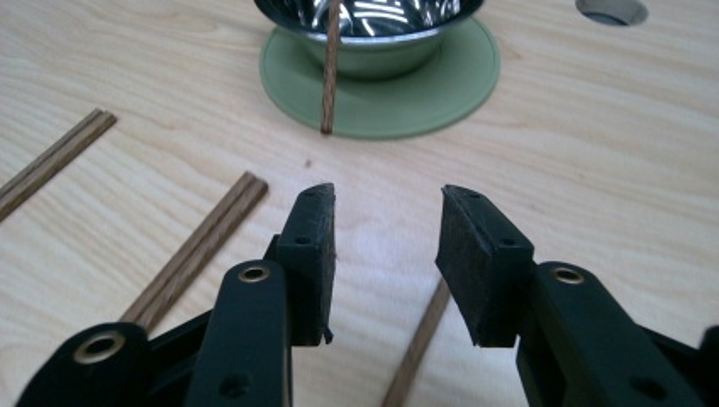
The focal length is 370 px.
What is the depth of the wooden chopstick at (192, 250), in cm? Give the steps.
Real span: about 1.3 cm
Edge pixels: (184, 244), (205, 262)
Apparent span = sqrt((205 - 184)^2 + (262 - 244)^2) = 28 px
Depth = focal length * real span / apparent span = 370 * 1.3 / 28 = 17.2 cm
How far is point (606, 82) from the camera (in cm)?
23.1
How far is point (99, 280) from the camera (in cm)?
16.9
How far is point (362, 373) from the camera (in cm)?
14.3
